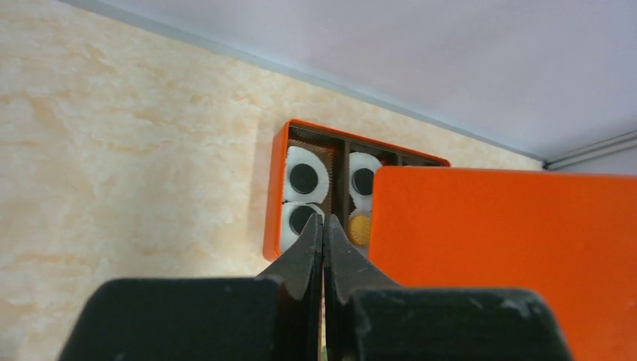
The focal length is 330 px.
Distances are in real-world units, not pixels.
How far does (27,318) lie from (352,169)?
17.38 inches

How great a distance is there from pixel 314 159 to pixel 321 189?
0.048 m

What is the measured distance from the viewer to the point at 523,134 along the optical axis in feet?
2.446

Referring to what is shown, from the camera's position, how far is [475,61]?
51.9 centimetres

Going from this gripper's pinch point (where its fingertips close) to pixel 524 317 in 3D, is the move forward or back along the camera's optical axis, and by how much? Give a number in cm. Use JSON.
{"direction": "back", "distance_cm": 11.7}

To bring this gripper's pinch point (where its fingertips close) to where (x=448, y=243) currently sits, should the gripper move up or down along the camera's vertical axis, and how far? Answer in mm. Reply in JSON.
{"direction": "down", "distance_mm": 43}

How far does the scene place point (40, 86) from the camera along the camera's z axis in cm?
39.0

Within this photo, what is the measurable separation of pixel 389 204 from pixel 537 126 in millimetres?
545

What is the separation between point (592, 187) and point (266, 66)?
46.5 cm

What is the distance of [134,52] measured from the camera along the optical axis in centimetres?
45.0

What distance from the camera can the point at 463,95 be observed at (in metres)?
0.610

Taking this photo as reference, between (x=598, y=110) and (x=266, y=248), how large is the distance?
2.267ft

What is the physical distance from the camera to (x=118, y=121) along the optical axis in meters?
0.418

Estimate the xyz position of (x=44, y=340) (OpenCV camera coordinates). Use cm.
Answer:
(-28.7, 16.4, 33.0)

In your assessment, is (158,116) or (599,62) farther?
(599,62)

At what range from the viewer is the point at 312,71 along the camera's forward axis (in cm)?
57.0

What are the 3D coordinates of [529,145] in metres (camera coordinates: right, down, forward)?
(0.509, -0.087, 0.795)

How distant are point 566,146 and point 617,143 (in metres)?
0.097

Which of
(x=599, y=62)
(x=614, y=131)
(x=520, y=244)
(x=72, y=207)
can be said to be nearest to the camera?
(x=520, y=244)

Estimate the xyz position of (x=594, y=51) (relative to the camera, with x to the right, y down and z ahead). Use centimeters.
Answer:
(40.7, -19.4, 48.2)

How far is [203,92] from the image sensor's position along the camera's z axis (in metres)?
0.480

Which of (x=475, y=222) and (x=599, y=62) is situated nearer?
(x=475, y=222)

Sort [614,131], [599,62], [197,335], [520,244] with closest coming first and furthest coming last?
[197,335] < [520,244] < [599,62] < [614,131]

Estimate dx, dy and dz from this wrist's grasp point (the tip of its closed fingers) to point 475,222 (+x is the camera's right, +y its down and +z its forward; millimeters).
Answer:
(145, 21, 162)

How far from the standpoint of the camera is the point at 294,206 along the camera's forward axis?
483mm

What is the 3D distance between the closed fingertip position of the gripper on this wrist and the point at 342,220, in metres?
0.349

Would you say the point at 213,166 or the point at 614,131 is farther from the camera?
the point at 614,131
